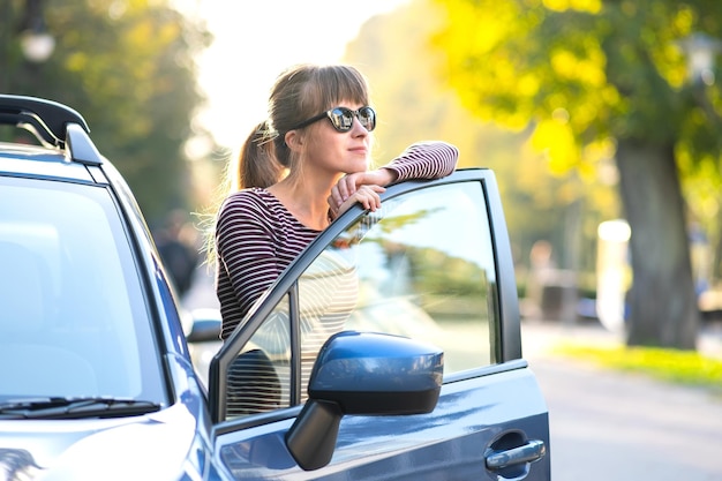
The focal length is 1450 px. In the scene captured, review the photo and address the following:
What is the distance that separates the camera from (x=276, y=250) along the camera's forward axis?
11.2 ft

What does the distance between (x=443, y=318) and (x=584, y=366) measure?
54.6 feet

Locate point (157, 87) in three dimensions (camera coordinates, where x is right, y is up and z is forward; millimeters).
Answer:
(-6104, 4600, 43500)

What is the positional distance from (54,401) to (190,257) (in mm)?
23931

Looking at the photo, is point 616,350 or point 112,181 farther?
point 616,350

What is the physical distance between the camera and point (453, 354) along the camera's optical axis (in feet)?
11.5

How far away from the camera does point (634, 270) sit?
25375mm

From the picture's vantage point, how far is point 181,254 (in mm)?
23453

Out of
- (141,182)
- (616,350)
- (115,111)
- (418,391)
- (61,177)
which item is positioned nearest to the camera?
(418,391)

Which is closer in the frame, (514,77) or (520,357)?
(520,357)

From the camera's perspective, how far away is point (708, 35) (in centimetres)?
2220

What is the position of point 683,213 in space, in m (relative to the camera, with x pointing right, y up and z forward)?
(5.58, 0.46, 25.11)

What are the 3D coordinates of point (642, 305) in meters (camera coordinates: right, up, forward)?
(4.90, -1.12, 25.19)

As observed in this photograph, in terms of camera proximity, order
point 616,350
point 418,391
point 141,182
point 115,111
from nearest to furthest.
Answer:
point 418,391 < point 616,350 < point 115,111 < point 141,182

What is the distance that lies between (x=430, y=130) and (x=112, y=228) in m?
54.2

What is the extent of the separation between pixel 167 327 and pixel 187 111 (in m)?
47.6

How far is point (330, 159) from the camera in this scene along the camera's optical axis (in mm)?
3631

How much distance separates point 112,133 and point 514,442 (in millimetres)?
26713

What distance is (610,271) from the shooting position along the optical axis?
44.7 m

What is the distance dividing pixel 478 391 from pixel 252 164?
0.94 meters

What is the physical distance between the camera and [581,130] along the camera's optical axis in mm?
24953

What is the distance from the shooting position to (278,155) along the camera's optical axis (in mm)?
3805

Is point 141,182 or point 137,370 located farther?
point 141,182
